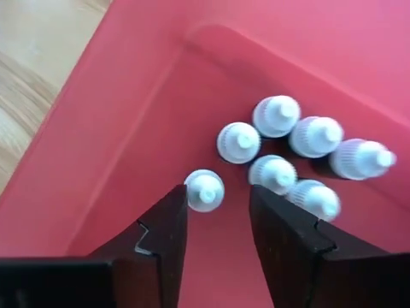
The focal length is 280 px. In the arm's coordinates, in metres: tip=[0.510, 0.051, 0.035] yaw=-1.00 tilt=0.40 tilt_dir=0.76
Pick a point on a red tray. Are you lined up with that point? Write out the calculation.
Red tray: at (369, 60)
Where the gripper would land: (223, 197)
Offset right in the picture: about 0.082 m
Offset up in the picture: about 0.072 m
Picture right, in the arm's axes = (cos(yaw), sin(yaw)) = (cos(-1.00), sin(-1.00)) = (0.540, -0.841)
Picture up, in the arm's axes = (-sin(yaw), cos(yaw)) = (0.841, 0.540)
Move = offset right * picture right + offset up * picture up = 0.082 * (0.540, -0.841) + 0.072 * (0.841, 0.540) = (0.105, -0.030) m
New position = tip + move = (0.510, 0.051) + (0.105, -0.030) = (0.615, 0.021) m
Length of the move = sqrt(0.105^2 + (-0.030)^2) = 0.109 m
Lined up (within 0.02 m)? 0.109 >= 0.02, so no
